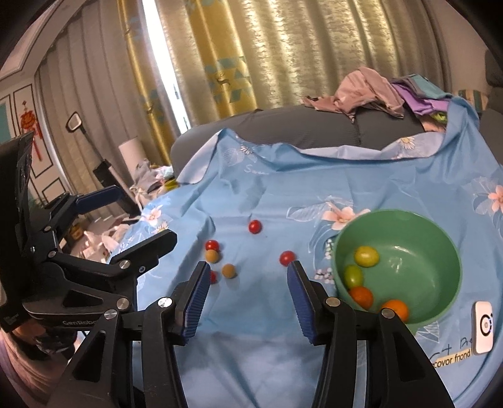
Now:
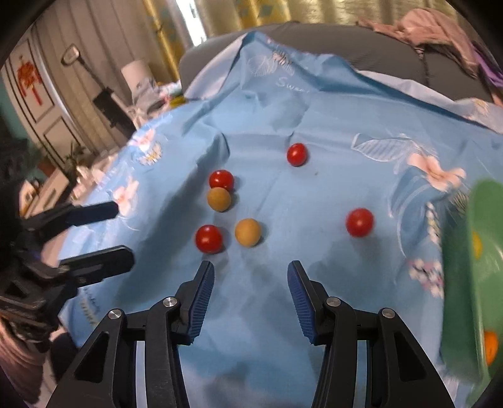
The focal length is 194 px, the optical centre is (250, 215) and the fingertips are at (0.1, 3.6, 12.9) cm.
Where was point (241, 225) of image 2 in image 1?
[225, 267]
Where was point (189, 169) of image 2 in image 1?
[192, 240]
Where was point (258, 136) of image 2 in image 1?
[231, 218]
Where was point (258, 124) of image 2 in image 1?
[231, 209]
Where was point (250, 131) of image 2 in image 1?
[226, 214]
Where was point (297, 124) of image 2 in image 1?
[255, 206]
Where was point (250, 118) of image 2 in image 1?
[226, 204]
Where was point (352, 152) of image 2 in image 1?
[287, 220]
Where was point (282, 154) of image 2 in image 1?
[246, 228]
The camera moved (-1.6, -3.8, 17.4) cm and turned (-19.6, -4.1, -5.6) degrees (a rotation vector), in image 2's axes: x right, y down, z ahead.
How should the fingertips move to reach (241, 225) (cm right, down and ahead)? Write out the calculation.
Match in image 1: (225, 267)
Lens distortion: too large to triangulate
Depth by eye ~ 18.3 cm
Right of the camera = (x - centre x) * depth / focal length = (241 - 250) * 18.3 / 194 = -0.8 cm
Down from the camera = (y - centre y) * depth / focal length = (225 - 215) * 18.3 / 194 = 0.9 cm
From the fingertips = (right, down, depth) - fingertips = (-0.8, 0.9, 18.3) - (0.1, 3.6, 12.9) = (-0.9, -2.7, 5.4) cm
Between the fingers? no
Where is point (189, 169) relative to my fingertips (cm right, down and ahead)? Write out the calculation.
Match in image 1: (192, 240)
Lens distortion: small
Without the rotation = (192, 240) rotated by (19.6, 4.1, 5.6) degrees = (207, 168)
Disparity in x = 207 - 189 = 18 px
Pixels from centre = 207 - 250 = -43 px
Depth = (focal length * move right - pixels from centre * move ahead) / disparity = (194 * (-1.6) - (-43) * 17.4) / 18 = (-310.4 - (-748.2)) / 18 = 437.8 / 18 = 24.3 cm
Right of the camera ~ -8.1 cm
Down from the camera ~ -6.1 cm
From the fingertips = (right, down, depth) - fingertips = (-8.1, -6.1, 24.3) - (0.1, 3.6, 12.9) = (-8.2, -9.7, 11.4) cm
Between the fingers? no
